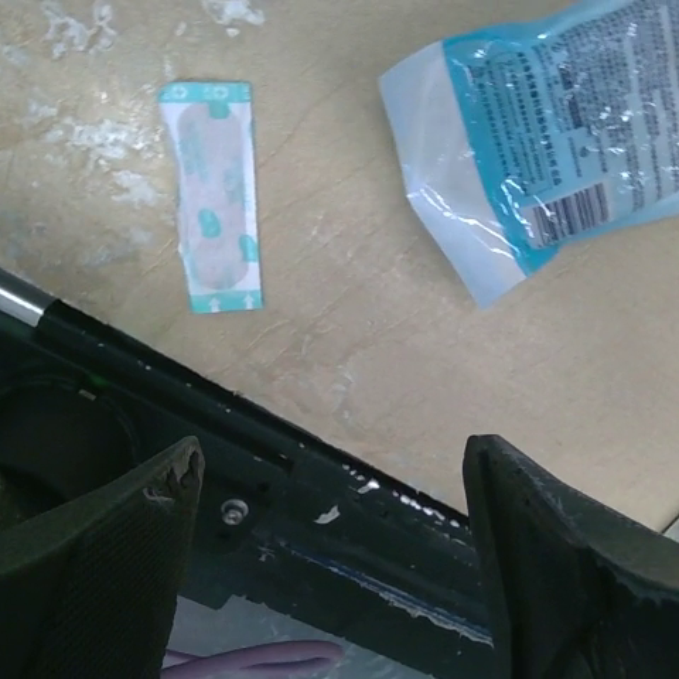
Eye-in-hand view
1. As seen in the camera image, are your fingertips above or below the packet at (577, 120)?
below
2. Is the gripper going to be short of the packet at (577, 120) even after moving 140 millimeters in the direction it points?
nope
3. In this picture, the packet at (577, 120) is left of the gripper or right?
right
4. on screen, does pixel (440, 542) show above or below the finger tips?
below
